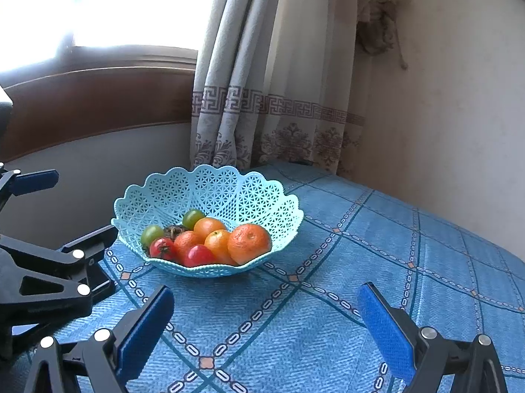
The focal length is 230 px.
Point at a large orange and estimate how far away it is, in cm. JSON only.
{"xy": [249, 241], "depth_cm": 19.0}
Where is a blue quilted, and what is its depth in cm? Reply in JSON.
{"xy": [262, 356], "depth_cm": 15.7}
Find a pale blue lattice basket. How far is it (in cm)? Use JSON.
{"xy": [233, 197], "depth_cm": 33.4}
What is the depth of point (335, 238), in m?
0.313
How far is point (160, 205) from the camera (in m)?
0.292
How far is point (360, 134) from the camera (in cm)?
104.4
